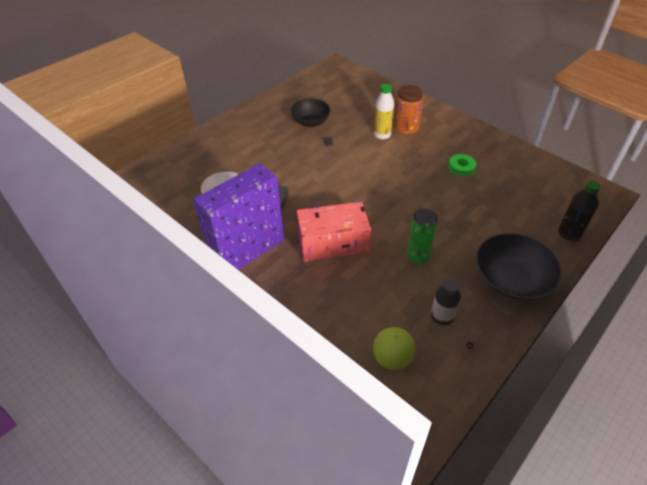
The camera is separated from the point at (449, 306) by 1020mm.
The depth of the bottle near (446, 302) is 1016mm.
In this image, the depth of the box near (242, 216) is roughly 1088mm.
The distance between the camera and the point at (252, 203) comes out to 1086mm.
The point at (495, 280) appears at a camera distance of 1142mm.
The bowl near (519, 266) appears at a camera distance of 1169mm.
From the viewpoint of this photo, the point at (505, 172) is 1396mm away.
The estimated distance from the bowl near (519, 266) to the bottle near (446, 302) is 266mm.
